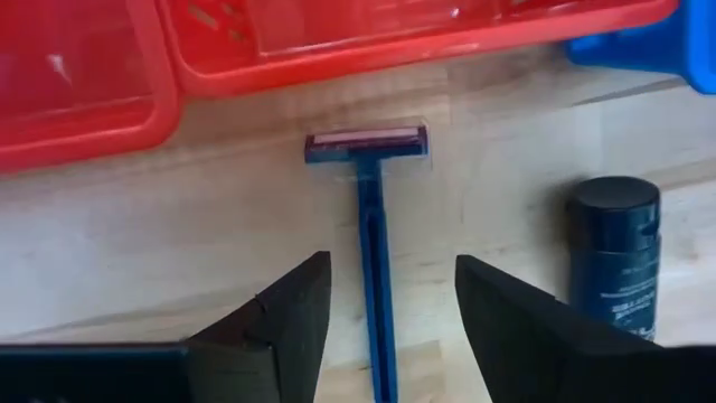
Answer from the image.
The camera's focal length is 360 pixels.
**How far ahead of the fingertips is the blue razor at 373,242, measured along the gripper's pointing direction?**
approximately 1 in

